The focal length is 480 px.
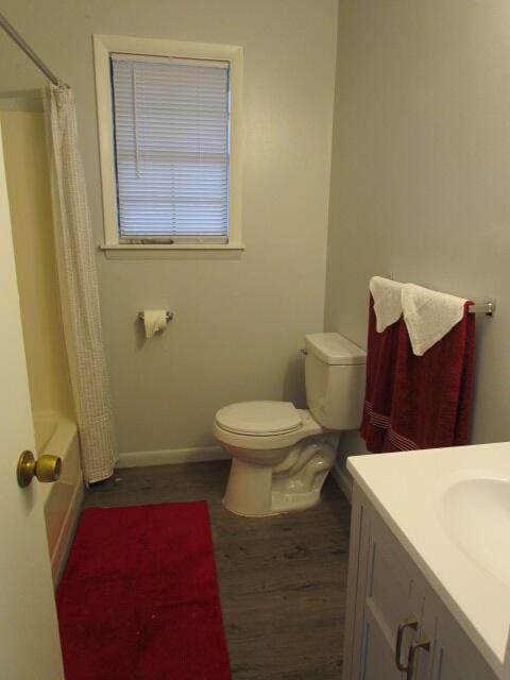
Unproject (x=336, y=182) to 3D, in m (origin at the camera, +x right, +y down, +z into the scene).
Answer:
(0.42, -0.82, 2.48)

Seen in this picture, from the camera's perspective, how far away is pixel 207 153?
96.5 inches

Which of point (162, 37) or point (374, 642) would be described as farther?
point (162, 37)

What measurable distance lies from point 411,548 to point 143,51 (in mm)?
2392

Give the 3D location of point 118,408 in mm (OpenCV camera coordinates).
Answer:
(-761, 382, 2650)

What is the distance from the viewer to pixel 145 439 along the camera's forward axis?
2727 millimetres

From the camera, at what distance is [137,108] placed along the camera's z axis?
2.34 meters

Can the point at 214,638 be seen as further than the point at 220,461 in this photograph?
No

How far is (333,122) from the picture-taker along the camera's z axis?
2488mm

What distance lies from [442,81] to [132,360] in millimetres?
1911

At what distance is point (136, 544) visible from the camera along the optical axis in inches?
81.4

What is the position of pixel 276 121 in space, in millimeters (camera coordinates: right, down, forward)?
(112, -1122, 2443)

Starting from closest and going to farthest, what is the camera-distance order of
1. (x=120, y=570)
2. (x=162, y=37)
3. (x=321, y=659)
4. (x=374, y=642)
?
1. (x=374, y=642)
2. (x=321, y=659)
3. (x=120, y=570)
4. (x=162, y=37)

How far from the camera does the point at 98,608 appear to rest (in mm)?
1722

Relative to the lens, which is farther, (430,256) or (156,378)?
(156,378)

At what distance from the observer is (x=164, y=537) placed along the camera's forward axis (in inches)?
83.4

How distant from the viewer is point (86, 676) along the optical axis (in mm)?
1468

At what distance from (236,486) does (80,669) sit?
0.99 metres

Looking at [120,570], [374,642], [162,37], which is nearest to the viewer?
[374,642]

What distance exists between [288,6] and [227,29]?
1.05 feet

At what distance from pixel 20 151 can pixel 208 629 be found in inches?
86.2

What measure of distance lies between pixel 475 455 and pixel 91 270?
1811 mm

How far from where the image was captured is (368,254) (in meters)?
2.12
